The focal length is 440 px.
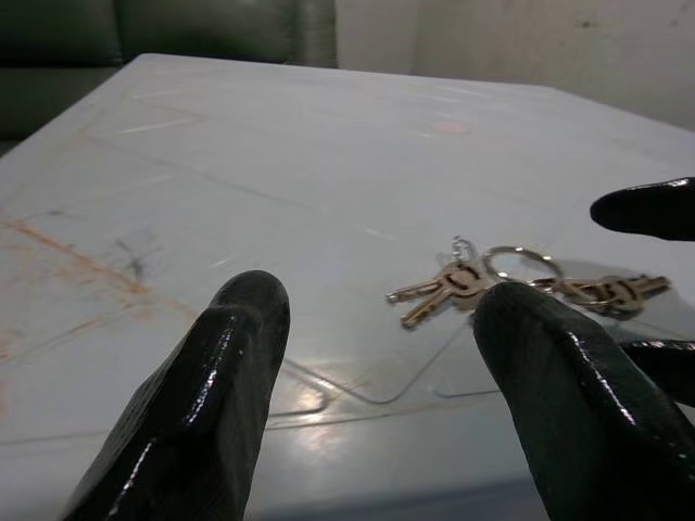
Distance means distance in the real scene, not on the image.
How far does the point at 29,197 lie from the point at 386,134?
30.8 cm

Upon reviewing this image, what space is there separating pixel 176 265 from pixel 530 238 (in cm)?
20.0

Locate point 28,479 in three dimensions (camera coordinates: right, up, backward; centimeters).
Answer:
(-8.9, -6.1, -12.1)

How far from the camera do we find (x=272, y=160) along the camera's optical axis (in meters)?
0.357

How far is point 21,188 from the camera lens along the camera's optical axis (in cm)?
27.4

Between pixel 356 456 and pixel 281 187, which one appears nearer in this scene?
pixel 356 456

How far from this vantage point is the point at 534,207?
313 millimetres

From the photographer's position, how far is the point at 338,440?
0.140 m

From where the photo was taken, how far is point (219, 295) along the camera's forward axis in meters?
0.094

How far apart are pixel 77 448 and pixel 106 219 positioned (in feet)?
0.504

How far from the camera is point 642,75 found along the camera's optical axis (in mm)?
853

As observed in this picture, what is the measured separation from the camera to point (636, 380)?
0.064 metres

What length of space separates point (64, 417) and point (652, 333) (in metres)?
0.232

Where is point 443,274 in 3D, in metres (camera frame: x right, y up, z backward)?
(0.045, -0.009, -0.223)

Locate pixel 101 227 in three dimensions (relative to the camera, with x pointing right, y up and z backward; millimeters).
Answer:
(-138, 16, -241)

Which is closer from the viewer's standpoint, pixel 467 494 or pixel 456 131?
pixel 467 494

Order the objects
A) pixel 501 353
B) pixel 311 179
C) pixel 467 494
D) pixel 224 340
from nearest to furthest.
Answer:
pixel 224 340
pixel 501 353
pixel 467 494
pixel 311 179

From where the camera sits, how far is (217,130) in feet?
1.358

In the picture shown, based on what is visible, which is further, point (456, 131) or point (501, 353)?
point (456, 131)

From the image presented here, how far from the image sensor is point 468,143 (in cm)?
45.2

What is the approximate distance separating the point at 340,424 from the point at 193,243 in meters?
0.135

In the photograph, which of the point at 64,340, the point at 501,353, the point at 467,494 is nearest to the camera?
the point at 501,353

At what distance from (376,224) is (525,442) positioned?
7.71 inches
